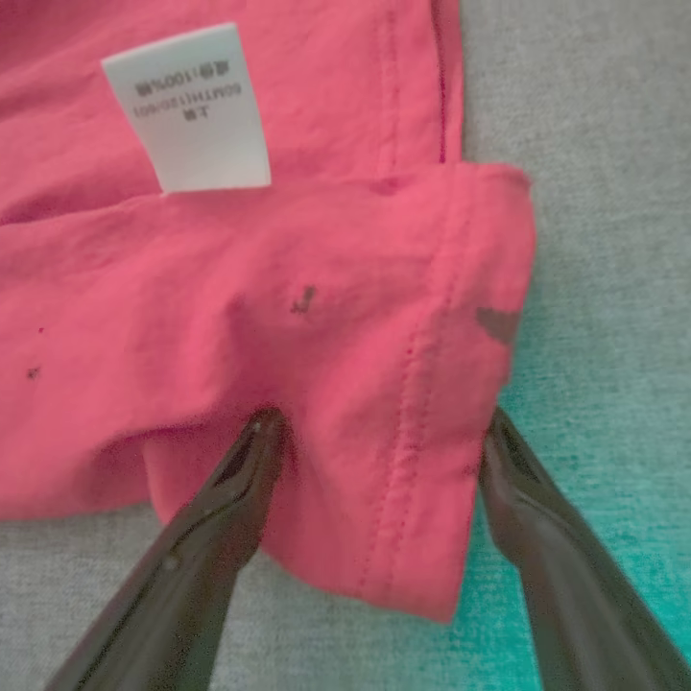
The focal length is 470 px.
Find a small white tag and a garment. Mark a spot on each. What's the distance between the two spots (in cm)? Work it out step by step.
Small white tag: at (179, 80), depth ≈ 9.0 cm
Garment: at (35, 322), depth ≈ 11.7 cm
Difference across the image ≈ 6.4 cm
Depth difference = 11.7 - 9.0 = 2.7 cm
Total distance = √(difference across the image² + depth difference²) = √(6.4² + 2.7²) = 6.9 cm
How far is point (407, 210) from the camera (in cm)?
10.1
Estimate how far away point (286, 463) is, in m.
0.104
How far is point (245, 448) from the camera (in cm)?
9.5
